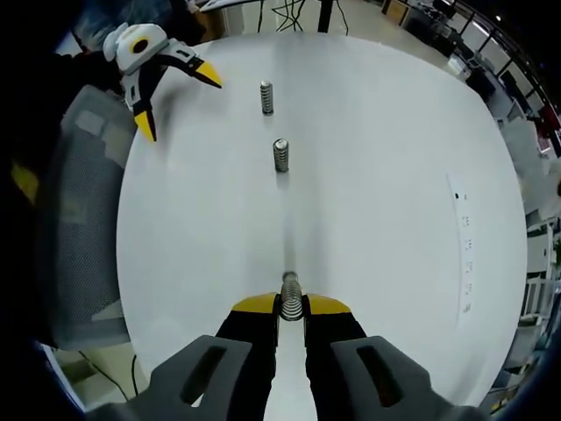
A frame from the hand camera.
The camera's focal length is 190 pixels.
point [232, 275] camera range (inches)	8
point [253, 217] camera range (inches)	8
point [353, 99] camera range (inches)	10
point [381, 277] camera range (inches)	8
